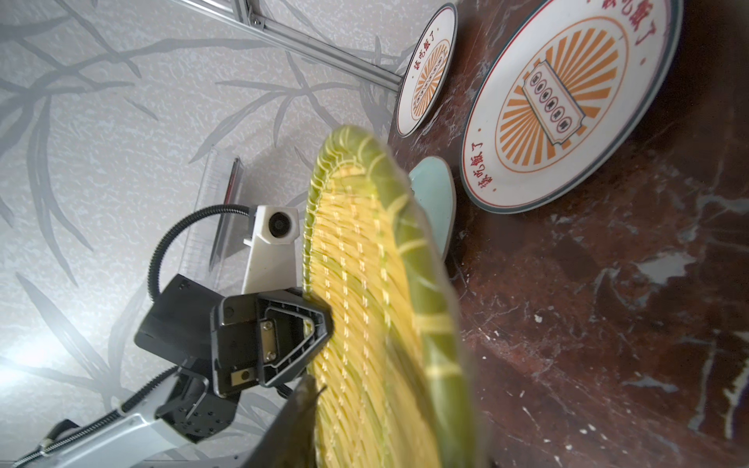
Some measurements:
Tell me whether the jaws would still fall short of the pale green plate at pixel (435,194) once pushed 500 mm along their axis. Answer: no
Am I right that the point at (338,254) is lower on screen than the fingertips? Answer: no
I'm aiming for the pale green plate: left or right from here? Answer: right
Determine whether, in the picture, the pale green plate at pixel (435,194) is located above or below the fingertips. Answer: above
